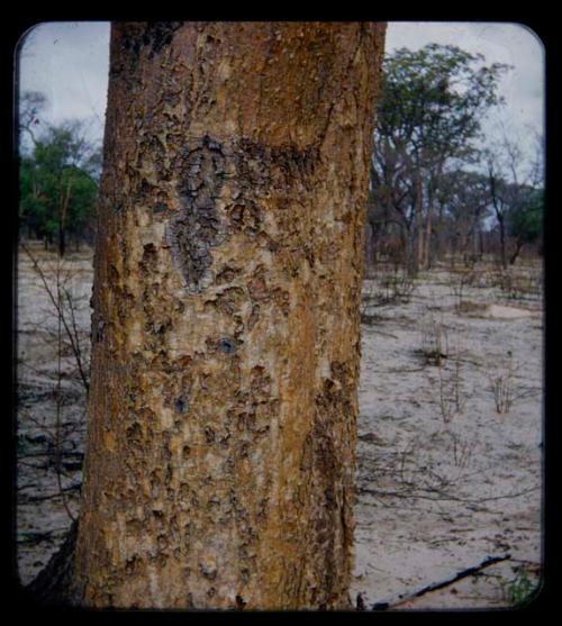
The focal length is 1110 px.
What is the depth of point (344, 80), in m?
2.482
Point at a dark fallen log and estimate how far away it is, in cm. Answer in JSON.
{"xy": [440, 583], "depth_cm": 350.7}
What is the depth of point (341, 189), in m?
2.522
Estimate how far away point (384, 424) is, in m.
4.851
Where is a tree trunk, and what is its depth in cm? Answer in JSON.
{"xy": [229, 315], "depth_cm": 240.0}
